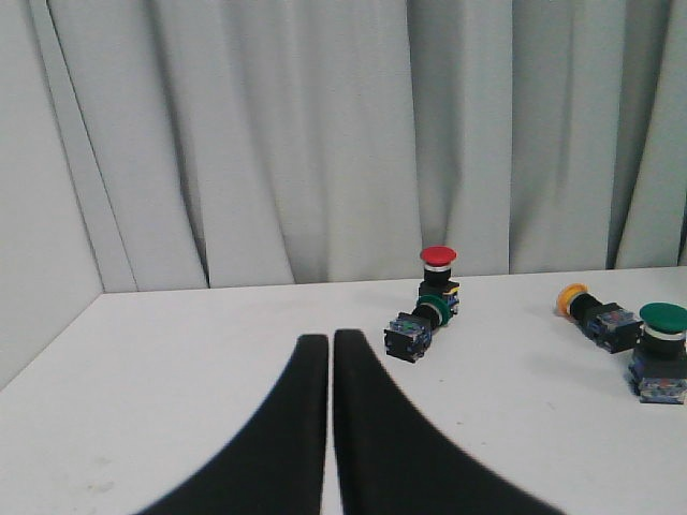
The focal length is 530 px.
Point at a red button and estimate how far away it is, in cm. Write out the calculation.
Location: (437, 256)
Edges: (420, 256), (456, 256)
Span in the image = 456 − 420 = 36 px
Actual span ≈ 3.8 cm
Depth = focal length × actual span / span in the image = 530 × 3.8 / 36 = 55.9 cm
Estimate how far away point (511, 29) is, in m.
0.555
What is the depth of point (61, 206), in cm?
63.7
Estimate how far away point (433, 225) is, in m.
0.675
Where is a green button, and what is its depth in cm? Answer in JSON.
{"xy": [663, 317], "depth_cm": 41.5}
